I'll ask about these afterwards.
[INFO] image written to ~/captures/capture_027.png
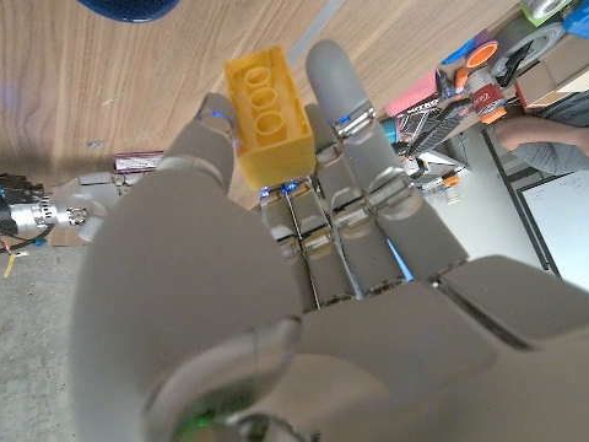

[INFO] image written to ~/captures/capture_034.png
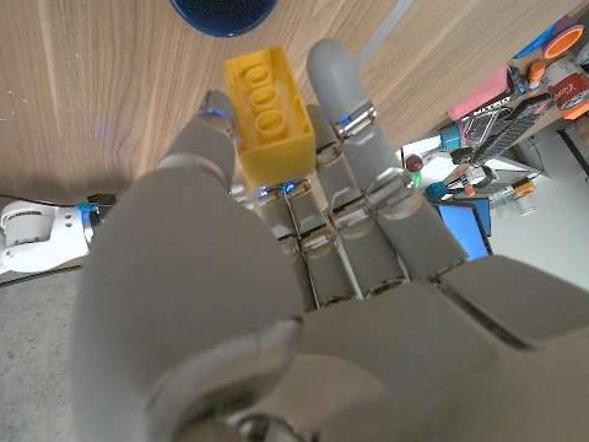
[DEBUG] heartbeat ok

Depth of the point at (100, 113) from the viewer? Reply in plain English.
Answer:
The camera is separated from the point at (100, 113) by 345 mm.
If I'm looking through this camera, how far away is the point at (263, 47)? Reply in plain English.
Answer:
Judging by eye, the point at (263, 47) is 341 mm from the camera.
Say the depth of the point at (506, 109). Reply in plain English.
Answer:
The scene depth at the point at (506, 109) is 838 mm.
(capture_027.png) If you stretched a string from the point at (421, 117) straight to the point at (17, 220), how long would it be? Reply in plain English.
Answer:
Between the point at (421, 117) and the point at (17, 220), the distance is 933 mm.
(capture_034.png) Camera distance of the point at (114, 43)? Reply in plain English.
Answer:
The distance between the lens and the point at (114, 43) is 284 mm.
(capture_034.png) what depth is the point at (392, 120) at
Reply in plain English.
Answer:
Looking through the camera, the point at (392, 120) is about 545 mm away.
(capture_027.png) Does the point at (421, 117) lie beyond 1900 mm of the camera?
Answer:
No.
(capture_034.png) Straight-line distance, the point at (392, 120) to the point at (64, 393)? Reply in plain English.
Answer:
The actual distance between the point at (392, 120) and the point at (64, 393) is close to 926 mm.
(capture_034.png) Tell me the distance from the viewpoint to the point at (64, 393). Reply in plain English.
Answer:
The point at (64, 393) sits 594 mm from the camera.
